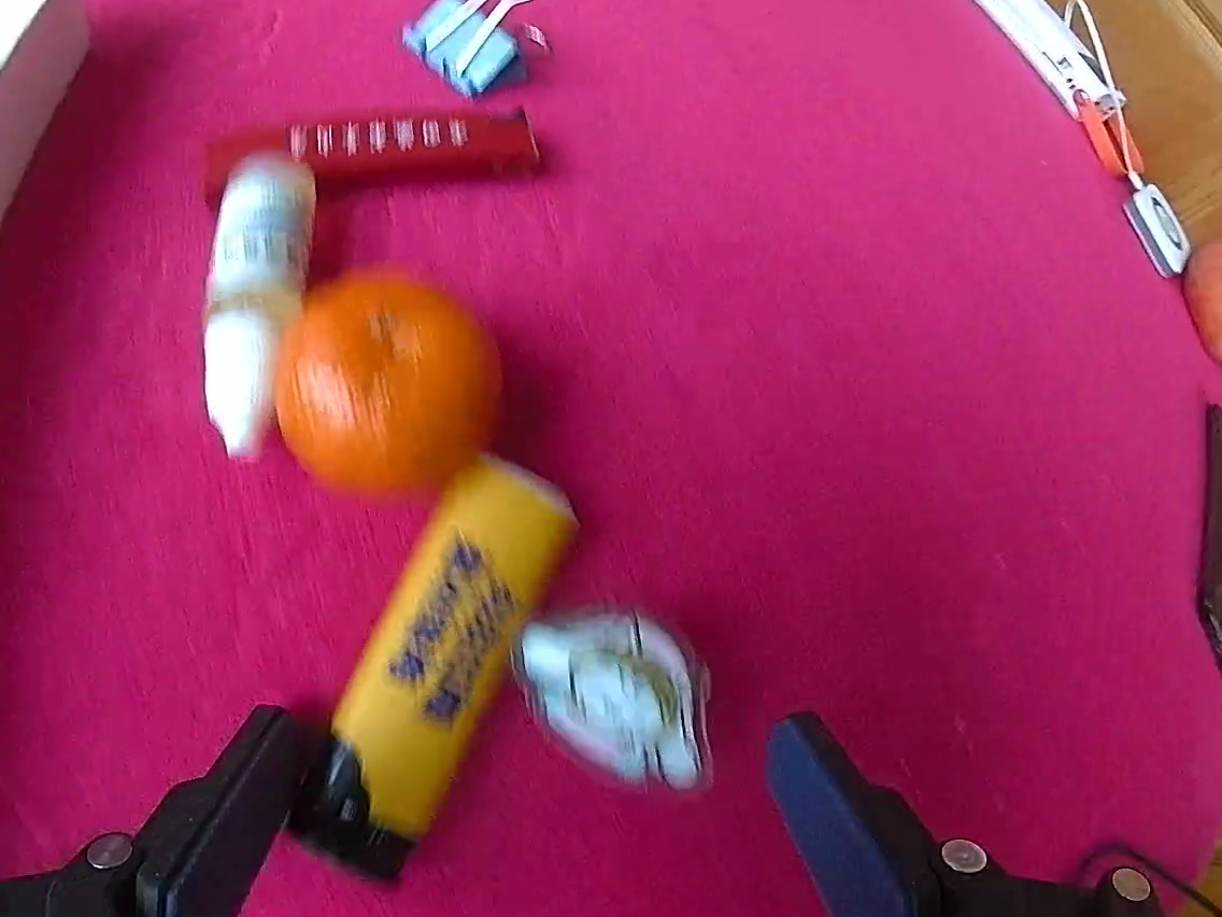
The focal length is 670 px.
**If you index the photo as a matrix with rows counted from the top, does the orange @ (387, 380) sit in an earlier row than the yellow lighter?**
yes

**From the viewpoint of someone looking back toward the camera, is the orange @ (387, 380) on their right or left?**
right

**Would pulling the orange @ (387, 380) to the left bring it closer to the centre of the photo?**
no

